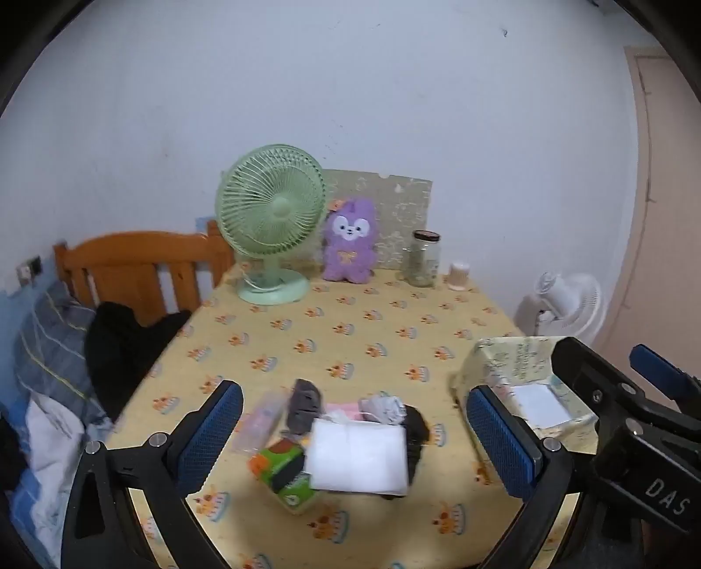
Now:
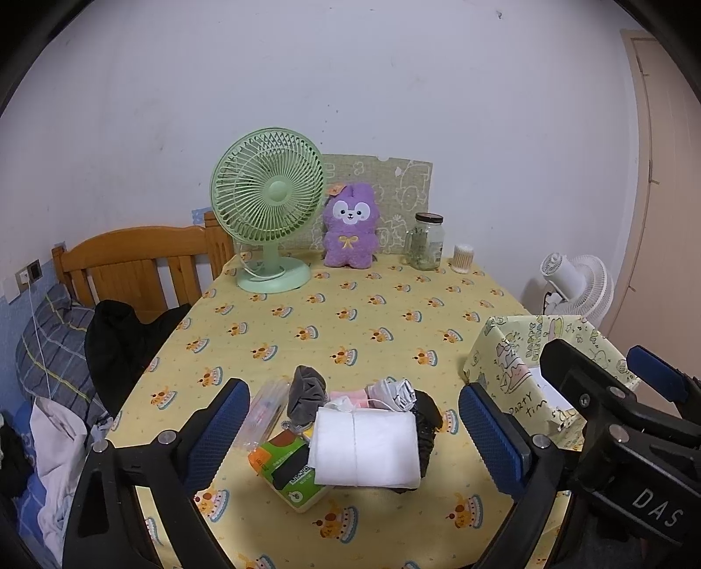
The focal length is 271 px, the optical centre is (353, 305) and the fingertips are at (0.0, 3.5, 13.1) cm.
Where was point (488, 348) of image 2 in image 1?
[475, 368]
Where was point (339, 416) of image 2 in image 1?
[334, 427]
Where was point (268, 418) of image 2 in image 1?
[267, 426]
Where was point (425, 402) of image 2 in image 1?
[414, 416]
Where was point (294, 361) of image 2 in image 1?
[292, 373]
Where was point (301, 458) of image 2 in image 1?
[297, 465]
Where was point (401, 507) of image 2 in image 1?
[390, 513]
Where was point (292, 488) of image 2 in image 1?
[288, 492]
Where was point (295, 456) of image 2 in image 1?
[292, 463]
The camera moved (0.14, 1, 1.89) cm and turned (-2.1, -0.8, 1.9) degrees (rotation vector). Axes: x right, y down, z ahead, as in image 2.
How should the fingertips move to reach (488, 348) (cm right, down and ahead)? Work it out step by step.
Match in image 1: (475, 368)
Lens distortion: too large to triangulate
Depth by eye ≈ 27.5 cm
Right of the camera ≈ 15.2 cm
Down from the camera ≈ 4.8 cm
From the fingertips = (right, down, depth) − fingertips = (15.2, 4.8, 27.5) − (0.0, 3.5, 13.1) = (15.2, 1.3, 14.4) cm
Is that point where the fingertips would close? no
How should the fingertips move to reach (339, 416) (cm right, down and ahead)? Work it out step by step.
Match in image 1: (334, 427)
Lens distortion: small
Corrected for the turn = (334, 427) rotated by (2.1, 0.8, -1.9) degrees = (342, 416)
Disparity in x = 342 − 339 = 3 px, too small to triangulate
Depth by eye ≈ 21.2 cm
Right of the camera ≈ -1.2 cm
Down from the camera ≈ 9.2 cm
From the fingertips = (right, down, depth) − fingertips = (-1.2, 9.2, 21.2) − (0.0, 3.5, 13.1) = (-1.2, 5.7, 8.1) cm
Is that point where the fingertips would close? no
